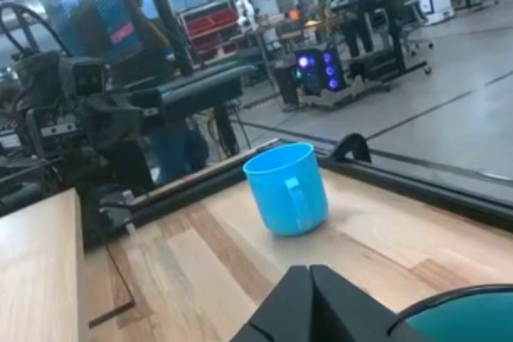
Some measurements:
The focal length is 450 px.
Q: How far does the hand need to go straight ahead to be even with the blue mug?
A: 37.3 cm
